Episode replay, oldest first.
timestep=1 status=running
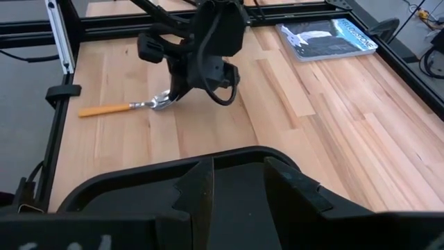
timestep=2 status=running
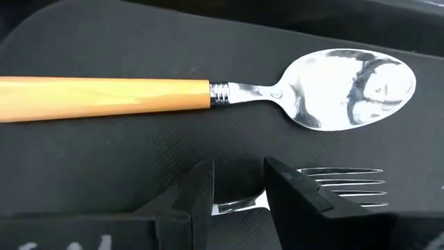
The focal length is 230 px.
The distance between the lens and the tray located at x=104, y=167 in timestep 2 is 4 in.
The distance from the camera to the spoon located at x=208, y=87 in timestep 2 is 4 in.
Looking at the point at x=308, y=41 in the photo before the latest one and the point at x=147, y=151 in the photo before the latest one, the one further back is the point at x=308, y=41 in the photo before the latest one.
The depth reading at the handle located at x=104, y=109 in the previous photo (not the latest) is 16 in.
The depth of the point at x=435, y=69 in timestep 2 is 5 in.
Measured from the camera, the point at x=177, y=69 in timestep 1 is 15 in away.
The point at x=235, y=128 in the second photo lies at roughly 4 in from the camera.
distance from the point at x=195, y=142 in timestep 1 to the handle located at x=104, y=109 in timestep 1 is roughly 7 in
